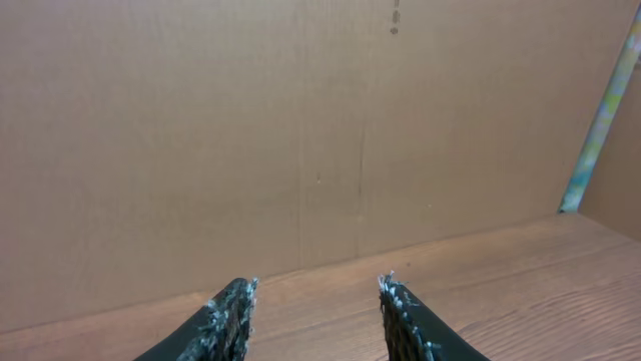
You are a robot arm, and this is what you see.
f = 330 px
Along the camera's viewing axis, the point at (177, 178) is 0.603 m out.
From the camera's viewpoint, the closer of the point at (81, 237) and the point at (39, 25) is the point at (39, 25).
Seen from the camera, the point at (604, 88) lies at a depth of 0.839 m.
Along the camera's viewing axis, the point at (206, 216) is 0.648 m out.
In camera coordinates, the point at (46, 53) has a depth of 0.474 m.
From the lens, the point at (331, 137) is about 0.663 m away.
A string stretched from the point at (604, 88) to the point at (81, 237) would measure 1.251 m.
